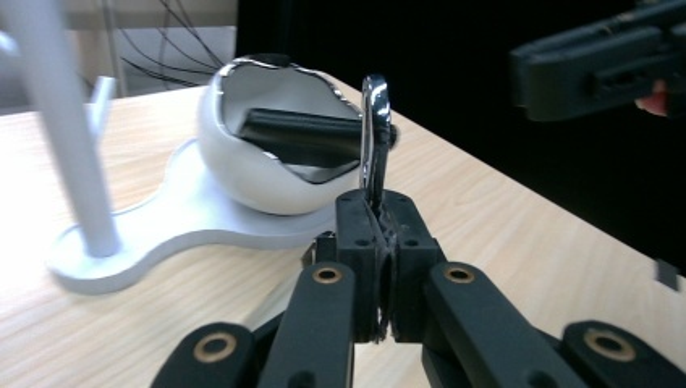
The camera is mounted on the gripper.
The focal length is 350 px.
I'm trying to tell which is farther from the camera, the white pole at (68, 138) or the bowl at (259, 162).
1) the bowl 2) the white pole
1)
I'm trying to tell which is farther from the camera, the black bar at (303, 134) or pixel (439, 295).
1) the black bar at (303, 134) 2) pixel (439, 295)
1)
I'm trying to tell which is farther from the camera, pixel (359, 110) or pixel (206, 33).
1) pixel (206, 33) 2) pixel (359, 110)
1)
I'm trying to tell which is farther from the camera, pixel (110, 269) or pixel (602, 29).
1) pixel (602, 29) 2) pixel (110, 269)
2)
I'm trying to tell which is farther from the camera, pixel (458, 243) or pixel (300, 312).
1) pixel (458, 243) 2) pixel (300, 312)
1)
